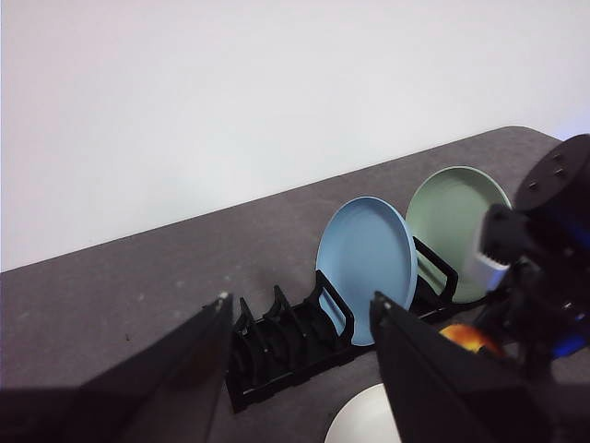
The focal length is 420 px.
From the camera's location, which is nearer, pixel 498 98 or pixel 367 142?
pixel 367 142

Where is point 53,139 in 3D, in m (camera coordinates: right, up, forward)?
(-0.425, 0.141, 0.721)

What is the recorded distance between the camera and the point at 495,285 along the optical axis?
1.034 ft

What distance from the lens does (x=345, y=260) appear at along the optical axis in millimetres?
620

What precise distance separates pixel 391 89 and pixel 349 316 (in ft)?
1.887

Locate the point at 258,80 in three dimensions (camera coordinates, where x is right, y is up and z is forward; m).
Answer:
(-0.083, 0.270, 0.801)

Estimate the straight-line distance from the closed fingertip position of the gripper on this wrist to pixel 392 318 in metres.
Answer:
0.033

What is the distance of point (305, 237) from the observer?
80.6 cm

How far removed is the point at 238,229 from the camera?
84.8 cm

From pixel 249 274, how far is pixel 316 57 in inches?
17.27

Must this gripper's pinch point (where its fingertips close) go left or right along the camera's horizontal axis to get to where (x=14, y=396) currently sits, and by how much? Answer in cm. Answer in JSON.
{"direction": "left", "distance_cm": 3.9}

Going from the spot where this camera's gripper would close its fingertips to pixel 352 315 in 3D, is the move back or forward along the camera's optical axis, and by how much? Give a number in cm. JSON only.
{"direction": "forward", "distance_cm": 40.5}

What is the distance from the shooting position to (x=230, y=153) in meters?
0.859

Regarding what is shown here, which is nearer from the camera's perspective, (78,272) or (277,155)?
(78,272)

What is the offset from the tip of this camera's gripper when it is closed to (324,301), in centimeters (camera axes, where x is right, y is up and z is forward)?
(3.4, -8.9, 48.0)

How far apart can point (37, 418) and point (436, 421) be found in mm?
70

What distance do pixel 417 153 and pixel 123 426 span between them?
1031 mm

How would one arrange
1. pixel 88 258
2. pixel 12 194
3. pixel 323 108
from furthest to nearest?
pixel 323 108 > pixel 88 258 > pixel 12 194

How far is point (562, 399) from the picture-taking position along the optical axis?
5.5 centimetres

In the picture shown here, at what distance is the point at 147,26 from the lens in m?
0.687

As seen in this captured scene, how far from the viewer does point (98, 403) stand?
60 mm

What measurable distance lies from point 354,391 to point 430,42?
723 millimetres

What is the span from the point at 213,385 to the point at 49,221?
813mm

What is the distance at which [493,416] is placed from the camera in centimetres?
6.5

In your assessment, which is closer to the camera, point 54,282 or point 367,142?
point 54,282

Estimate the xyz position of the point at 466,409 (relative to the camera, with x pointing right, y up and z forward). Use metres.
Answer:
(0.028, -0.032, 0.072)

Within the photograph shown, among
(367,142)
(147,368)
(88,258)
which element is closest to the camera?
(147,368)
